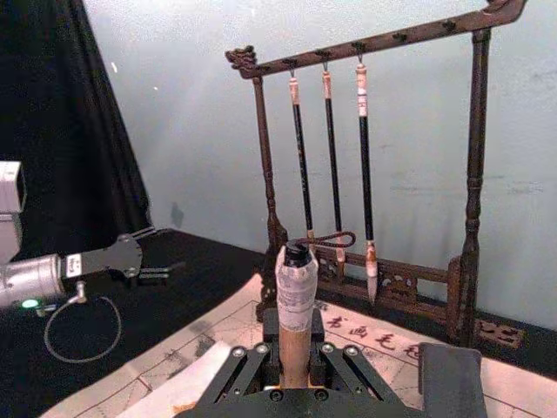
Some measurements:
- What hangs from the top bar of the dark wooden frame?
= Brushes
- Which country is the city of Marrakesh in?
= Morocco
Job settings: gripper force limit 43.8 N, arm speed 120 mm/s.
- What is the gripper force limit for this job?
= The gripper force limit is 43.8 N.
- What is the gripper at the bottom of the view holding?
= It is holding an upright brush-like handle with a pale wrapped section and a dark looped cord at its tip.
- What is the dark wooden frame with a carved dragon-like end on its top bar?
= A brush stand
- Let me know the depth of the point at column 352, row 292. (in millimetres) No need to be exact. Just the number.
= 431
